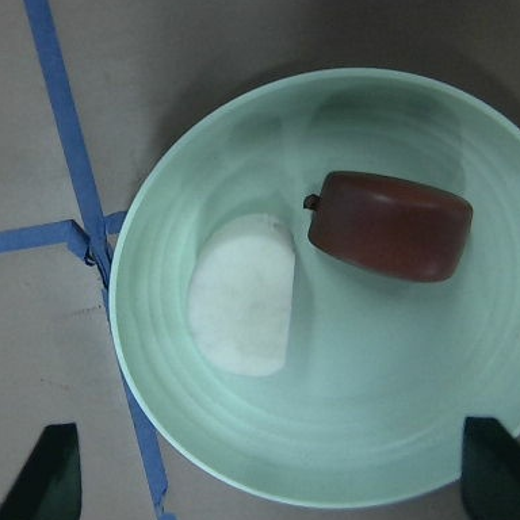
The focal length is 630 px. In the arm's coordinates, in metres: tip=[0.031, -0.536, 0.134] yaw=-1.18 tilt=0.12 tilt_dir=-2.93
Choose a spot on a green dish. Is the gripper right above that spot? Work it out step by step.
Green dish: at (393, 359)
Where the gripper would land: (255, 305)
Gap right in the image ~ 0.066 m
Gap up in the image ~ -0.044 m
Image right, in the arm's axes = (cos(yaw), sin(yaw)) = (cos(-1.18), sin(-1.18)) = (0.381, -0.925)
Image up, in the arm's axes = (-sin(yaw), cos(yaw)) = (0.925, 0.381)
Move = gap right * image right + gap up * image up = 0.066 * (0.381, -0.925) + (-0.044) * (0.925, 0.381) = (-0.016, -0.078) m
Goal = tip + move = (0.031, -0.536) + (-0.016, -0.078) = (0.015, -0.614) m
Length of the move = sqrt((-0.016)**2 + (-0.078)**2) = 0.080 m
Lined up (within 0.02 m)? 0.080 >= 0.02, so no
